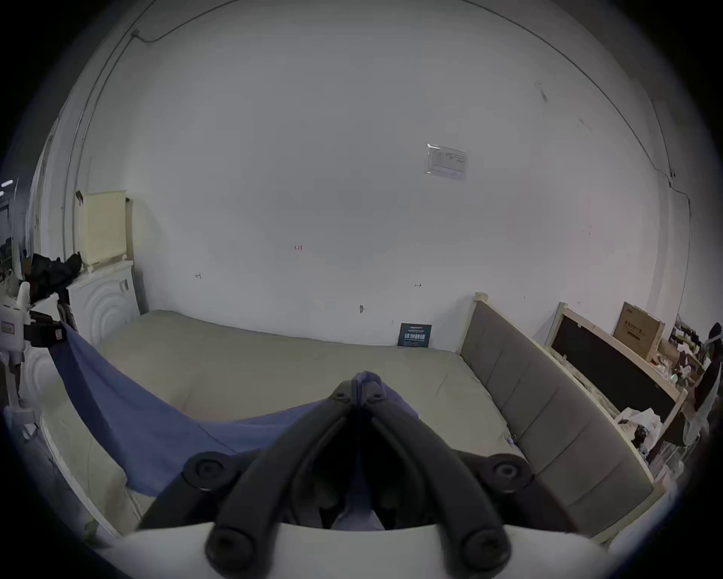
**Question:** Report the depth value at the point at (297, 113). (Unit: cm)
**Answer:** 77.4 centimetres

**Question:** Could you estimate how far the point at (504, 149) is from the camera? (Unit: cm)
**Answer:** 82.9 centimetres

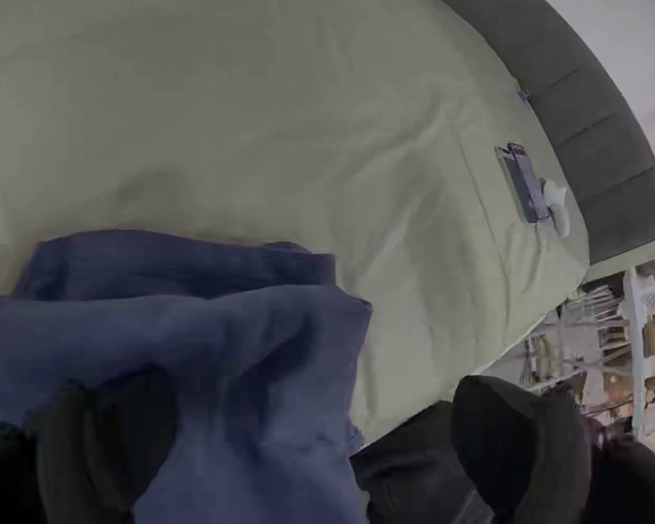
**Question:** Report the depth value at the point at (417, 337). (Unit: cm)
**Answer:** 23.5 centimetres

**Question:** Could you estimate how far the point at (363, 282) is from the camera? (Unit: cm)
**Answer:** 21.9 centimetres

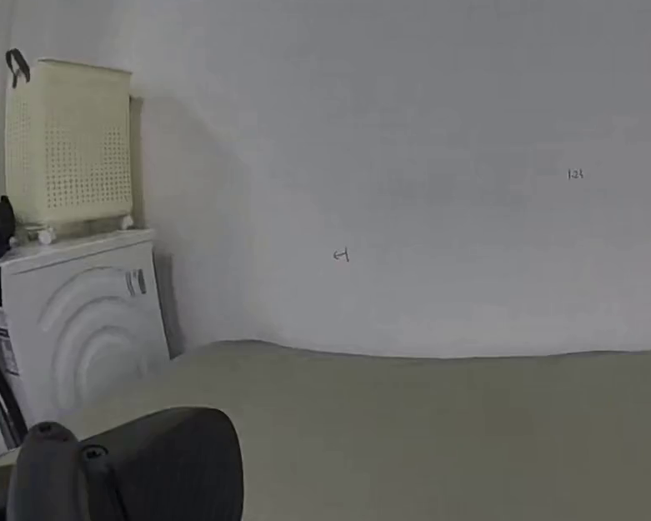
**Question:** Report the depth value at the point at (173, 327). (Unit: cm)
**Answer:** 162.5 centimetres

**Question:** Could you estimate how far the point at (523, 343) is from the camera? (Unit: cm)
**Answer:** 115.6 centimetres

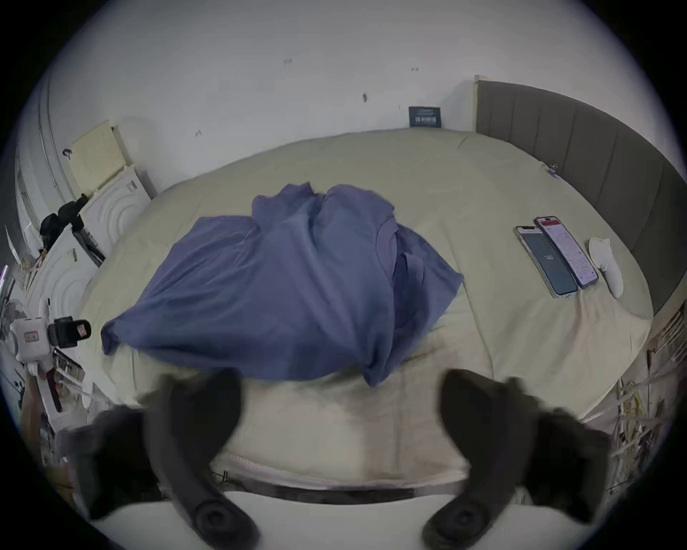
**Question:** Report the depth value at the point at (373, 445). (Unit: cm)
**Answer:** 13.7 centimetres

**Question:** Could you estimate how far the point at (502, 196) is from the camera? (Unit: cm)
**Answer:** 31.8 centimetres

